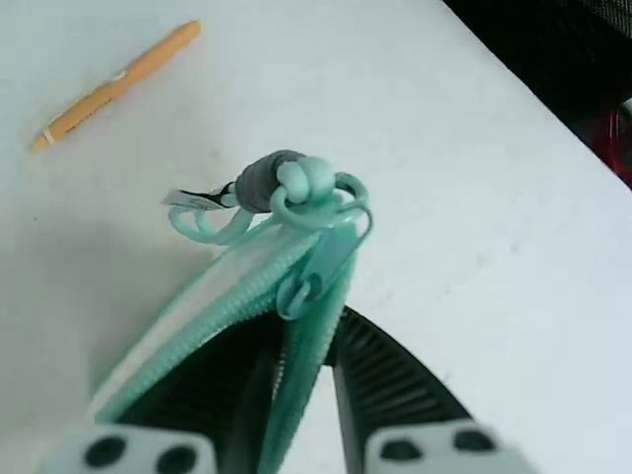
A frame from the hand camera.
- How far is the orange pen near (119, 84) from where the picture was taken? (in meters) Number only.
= 0.290
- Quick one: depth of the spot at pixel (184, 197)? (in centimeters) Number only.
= 29.0
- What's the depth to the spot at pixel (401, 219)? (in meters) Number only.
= 0.335
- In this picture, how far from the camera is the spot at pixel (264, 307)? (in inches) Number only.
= 4.8
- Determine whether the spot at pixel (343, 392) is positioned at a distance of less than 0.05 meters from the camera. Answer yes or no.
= no
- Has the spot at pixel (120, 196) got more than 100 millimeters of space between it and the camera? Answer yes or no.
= yes
